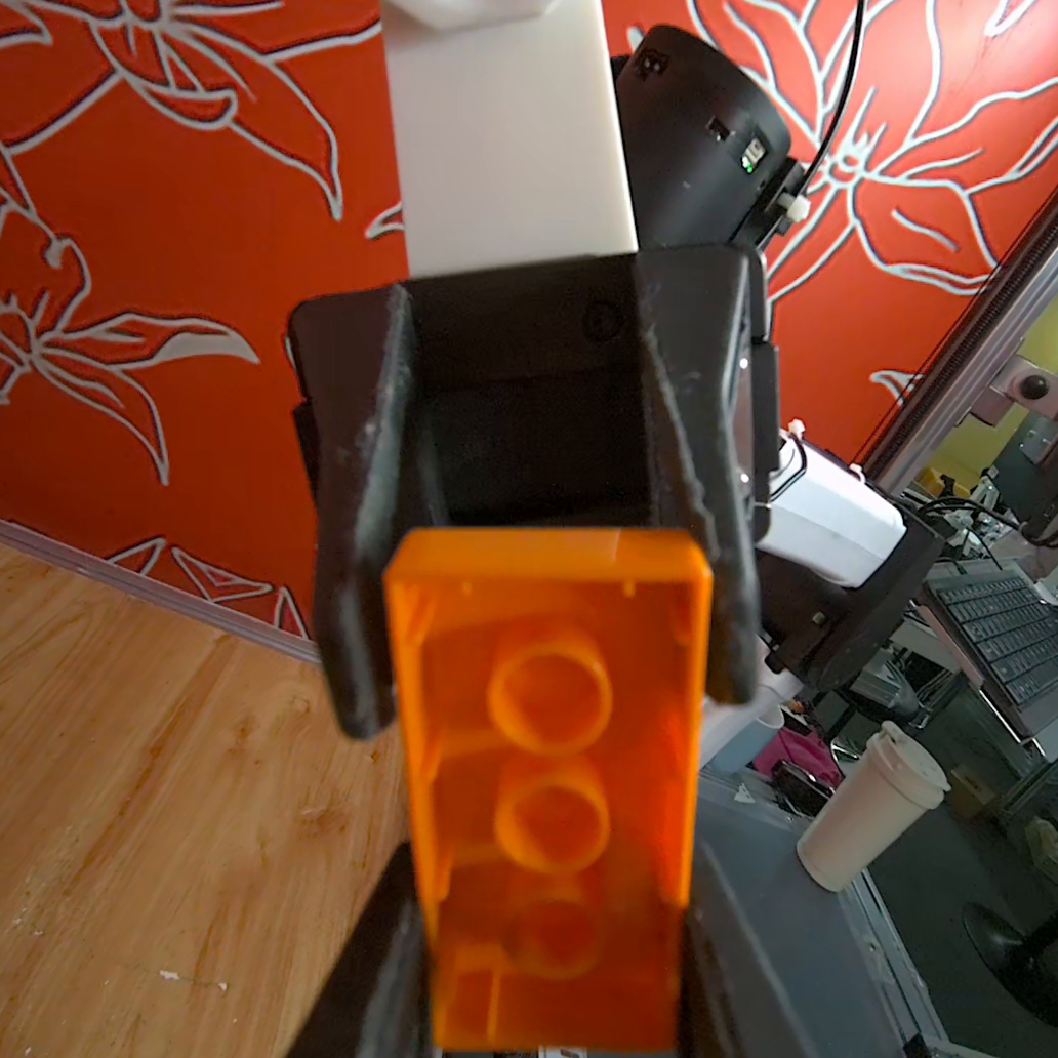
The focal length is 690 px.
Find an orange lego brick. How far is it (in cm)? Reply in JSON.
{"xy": [551, 628], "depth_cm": 7.4}
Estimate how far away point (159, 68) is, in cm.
57.0
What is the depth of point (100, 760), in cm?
52.3
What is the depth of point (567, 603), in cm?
7.3
